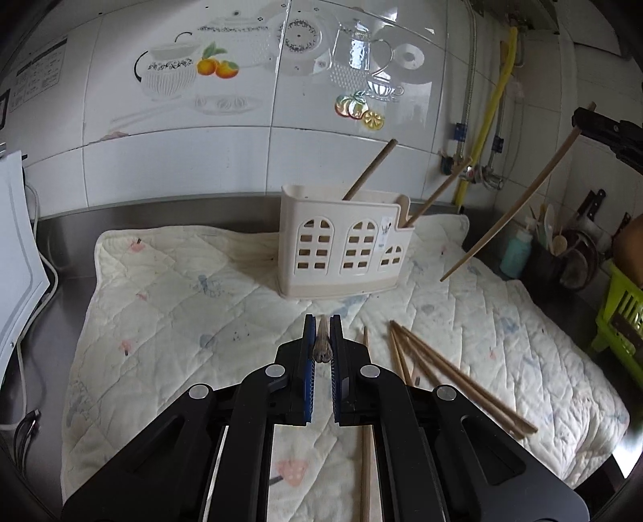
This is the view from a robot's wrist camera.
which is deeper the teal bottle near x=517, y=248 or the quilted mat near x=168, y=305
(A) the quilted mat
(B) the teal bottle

(B)

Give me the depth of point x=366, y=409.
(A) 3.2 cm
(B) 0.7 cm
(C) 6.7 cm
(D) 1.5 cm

(C)

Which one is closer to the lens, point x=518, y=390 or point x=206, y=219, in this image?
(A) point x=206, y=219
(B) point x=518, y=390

(B)

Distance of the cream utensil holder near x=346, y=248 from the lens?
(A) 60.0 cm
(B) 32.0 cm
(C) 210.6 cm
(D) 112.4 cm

(B)

